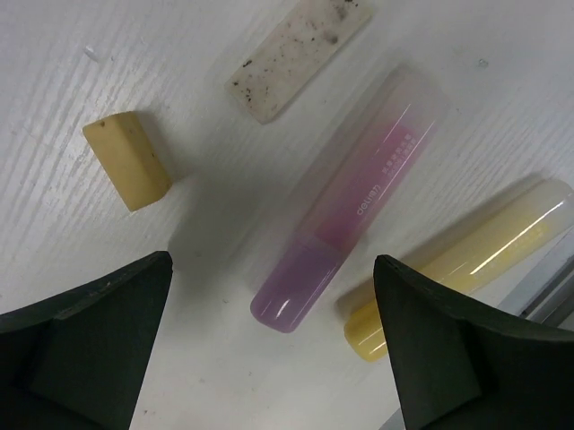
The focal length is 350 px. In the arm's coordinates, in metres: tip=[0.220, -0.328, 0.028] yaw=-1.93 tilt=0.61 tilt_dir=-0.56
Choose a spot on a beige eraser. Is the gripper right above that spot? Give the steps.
Beige eraser: pixel (120, 143)
Spot straight below the gripper: (269, 255)
Error right in the picture ~ -0.050 m
Error up in the picture ~ 0.050 m
Picture right, in the arm's axes = (cos(yaw), sin(yaw)) = (cos(-1.93), sin(-1.93)) = (-0.352, -0.936)
Picture up, in the arm's axes = (-sin(yaw), cos(yaw)) = (0.936, -0.352)
Move = error right * picture right + error up * picture up = -0.050 * (-0.352, -0.936) + 0.050 * (0.936, -0.352) = (0.064, 0.029) m
Goal = tip + move = (0.220, -0.328) + (0.064, 0.029) = (0.284, -0.299) m
Distance to move = sqrt(0.064**2 + 0.029**2) = 0.070 m
Lined up (within 0.02 m)? 0.070 >= 0.02, so no
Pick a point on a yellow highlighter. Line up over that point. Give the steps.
Yellow highlighter: pixel (541, 214)
Spot straight below the gripper: (269, 255)
Error right in the picture ~ 0.121 m
Error up in the picture ~ 0.018 m
Picture right, in the arm's axes = (cos(yaw), sin(yaw)) = (cos(-1.93), sin(-1.93)) = (-0.352, -0.936)
Picture up, in the arm's axes = (-sin(yaw), cos(yaw)) = (0.936, -0.352)
Move = error right * picture right + error up * picture up = 0.121 * (-0.352, -0.936) + 0.018 * (0.936, -0.352) = (-0.026, -0.120) m
Goal = tip + move = (0.220, -0.328) + (-0.026, -0.120) = (0.194, -0.448) m
Distance to move = sqrt((-0.026)**2 + (-0.120)**2) = 0.123 m
Already lined up (within 0.02 m)? 0.123 >= 0.02, so no
